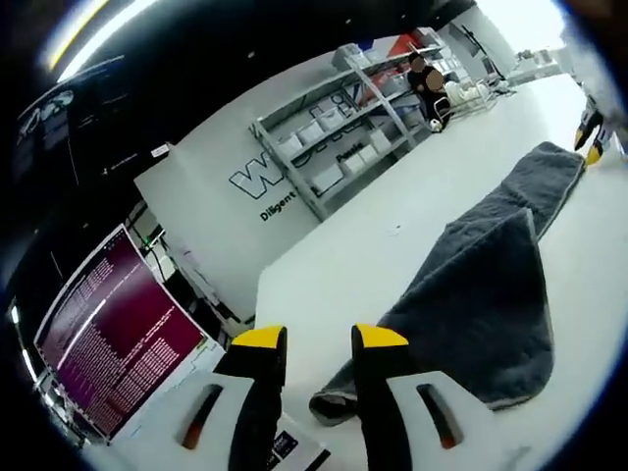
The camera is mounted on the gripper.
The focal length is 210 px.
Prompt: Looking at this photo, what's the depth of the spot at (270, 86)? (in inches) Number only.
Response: 96.3

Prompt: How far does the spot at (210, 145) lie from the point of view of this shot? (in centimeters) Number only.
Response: 233.8

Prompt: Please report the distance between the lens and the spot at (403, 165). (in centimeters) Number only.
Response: 99.7

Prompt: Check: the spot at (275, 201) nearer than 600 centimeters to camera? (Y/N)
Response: Y

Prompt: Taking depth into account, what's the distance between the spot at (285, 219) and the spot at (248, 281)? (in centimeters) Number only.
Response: 95.2

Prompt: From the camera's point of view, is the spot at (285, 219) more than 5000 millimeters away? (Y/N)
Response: N

